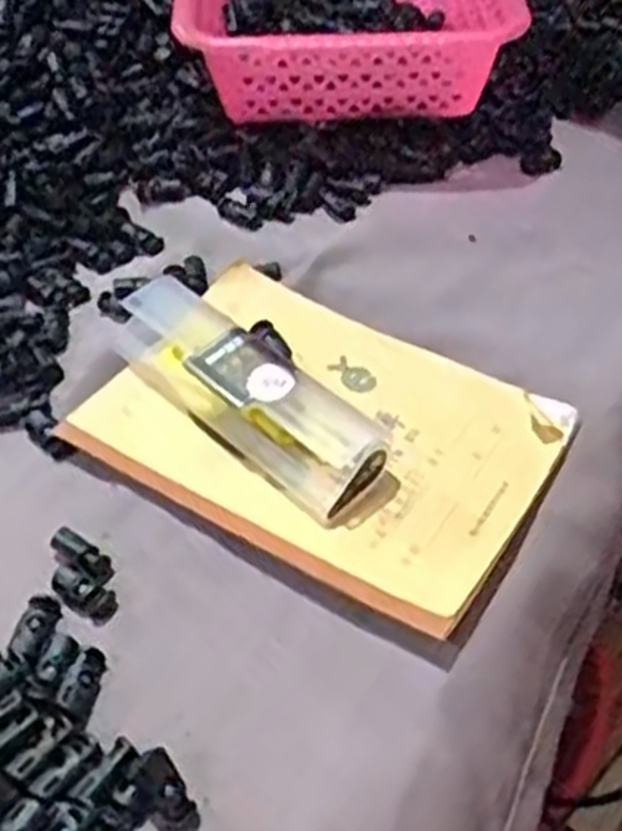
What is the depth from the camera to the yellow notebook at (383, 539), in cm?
47.4
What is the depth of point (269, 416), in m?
0.451
